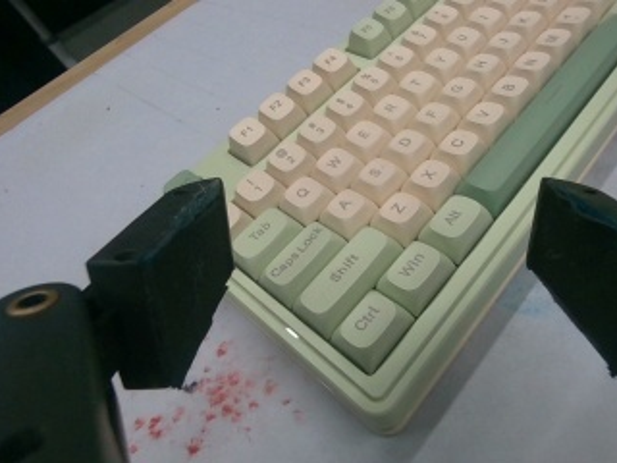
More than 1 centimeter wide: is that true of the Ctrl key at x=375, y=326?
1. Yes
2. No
1
